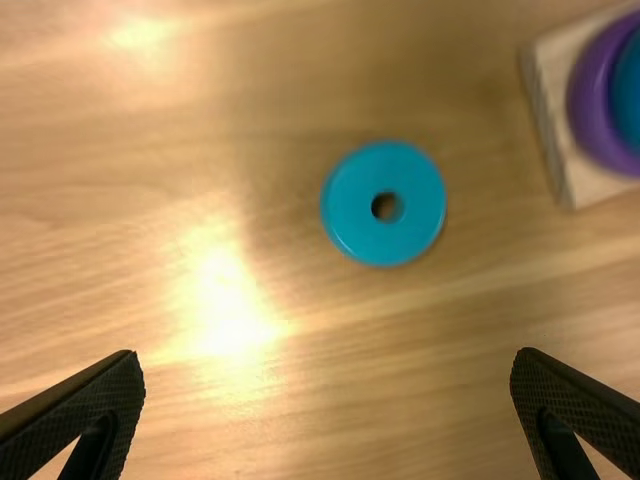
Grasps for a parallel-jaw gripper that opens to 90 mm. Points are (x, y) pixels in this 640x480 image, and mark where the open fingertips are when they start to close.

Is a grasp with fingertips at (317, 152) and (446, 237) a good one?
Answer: Yes

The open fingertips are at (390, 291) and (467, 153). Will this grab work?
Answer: No

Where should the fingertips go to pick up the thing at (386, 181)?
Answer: [[346, 273], [413, 127]]

